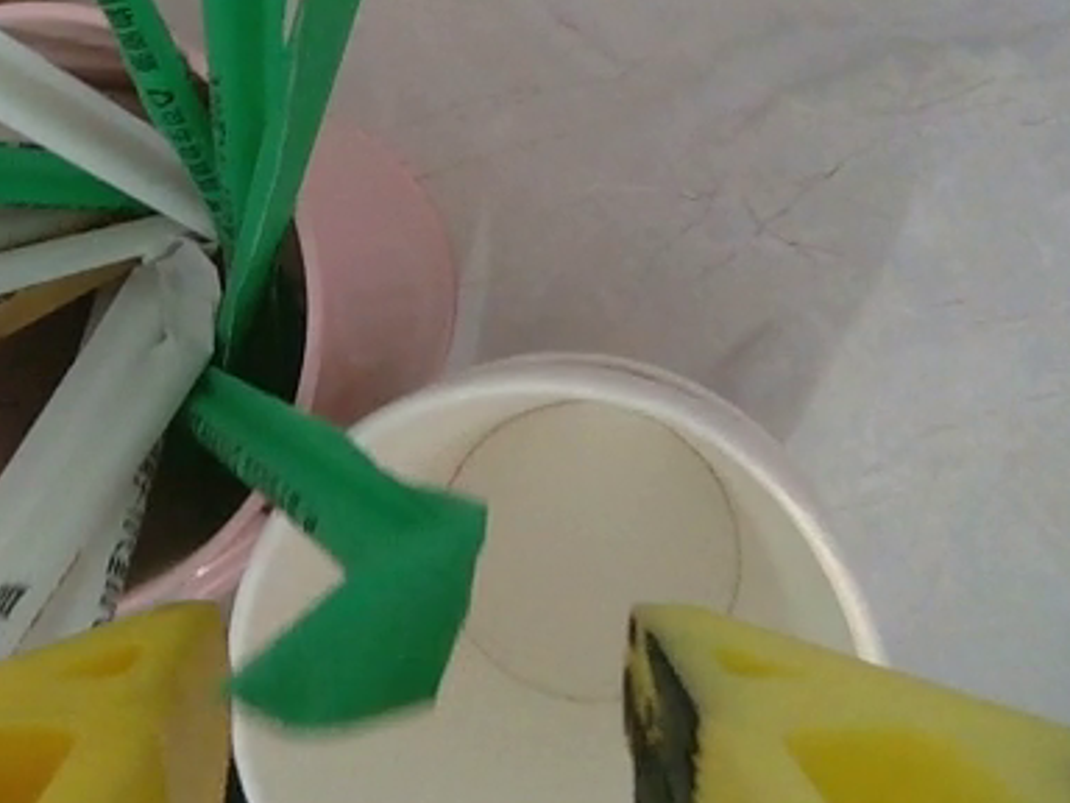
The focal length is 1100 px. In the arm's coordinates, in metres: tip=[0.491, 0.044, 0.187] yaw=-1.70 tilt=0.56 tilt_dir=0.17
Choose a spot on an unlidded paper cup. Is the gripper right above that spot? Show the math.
Unlidded paper cup: pixel (628, 486)
Going straight down, the gripper lands at: (545, 462)
Gap right in the picture: about 0.017 m
Gap up in the picture: about -0.005 m
Picture right, in the arm's axes = (cos(yaw), sin(yaw)) = (cos(-1.70), sin(-1.70)) = (-0.129, -0.992)
Picture up, in the arm's axes = (-sin(yaw), cos(yaw)) = (0.992, -0.129)
Move = gap right * picture right + gap up * picture up = 0.017 * (-0.129, -0.992) + (-0.005) * (0.992, -0.129) = (-0.007, -0.016) m
Target = tip + move = (0.491, 0.044) + (-0.007, -0.016) = (0.484, 0.028) m
Length of the move = sqrt((-0.007)^2 + (-0.016)^2) = 0.017 m
Lined up (within 0.02 m)? 0.017 < 0.02, so yes
